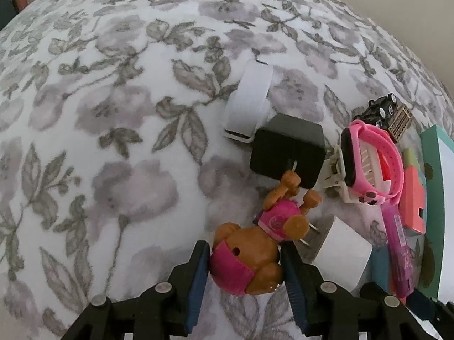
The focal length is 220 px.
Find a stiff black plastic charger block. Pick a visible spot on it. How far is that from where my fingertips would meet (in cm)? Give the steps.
Where the fingertips would meet: at (242, 248), depth ~ 13.1 cm
Stiff black plastic charger block: at (288, 139), depth ~ 12.5 cm
Forward = object depth - fingertip depth = 12.5 - 13.1 = -0.6 cm
Right of the fingertips ~ 2.7 cm
Down from the fingertips ~ -6.5 cm
Straight-line distance = sqrt(forward**2 + right**2 + down**2) = sqrt((-0.6)**2 + 2.7**2 + (-6.5)**2) = 7.1 cm
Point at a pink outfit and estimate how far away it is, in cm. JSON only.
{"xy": [233, 276], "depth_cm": 10.5}
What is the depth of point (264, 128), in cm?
12.8
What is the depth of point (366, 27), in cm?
28.2
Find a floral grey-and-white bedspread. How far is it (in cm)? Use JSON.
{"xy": [98, 162], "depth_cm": 13.6}
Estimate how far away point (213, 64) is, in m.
0.178
